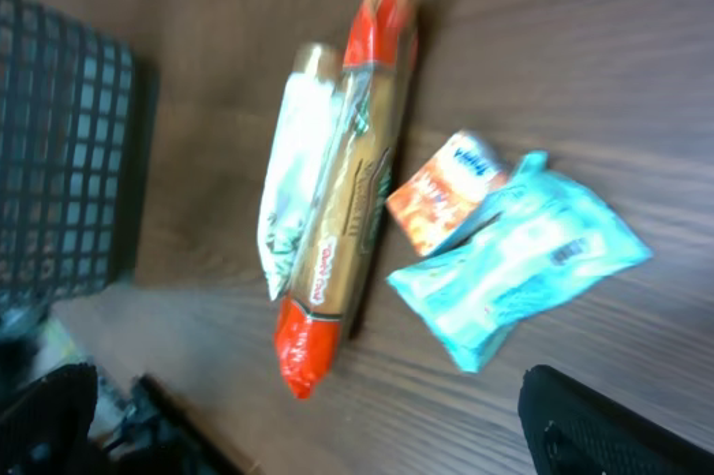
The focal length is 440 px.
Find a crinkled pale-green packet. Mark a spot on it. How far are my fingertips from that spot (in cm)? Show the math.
Where the fingertips would meet: pixel (305, 390), depth ≈ 9.5 cm
Crinkled pale-green packet: pixel (557, 242), depth ≈ 24.2 cm
Ahead = object depth − fingertip depth = 24.2 − 9.5 = 14.7 cm
Right of the fingertips ≈ 13.8 cm
Down from the fingertips ≈ -2.7 cm
Straight-line distance = √(ahead² + right² + down²) = √(14.7² + 13.8² + (-2.7)²) = 20.3 cm
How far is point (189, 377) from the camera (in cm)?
52.6
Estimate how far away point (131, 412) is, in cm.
54.9
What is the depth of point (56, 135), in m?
0.518
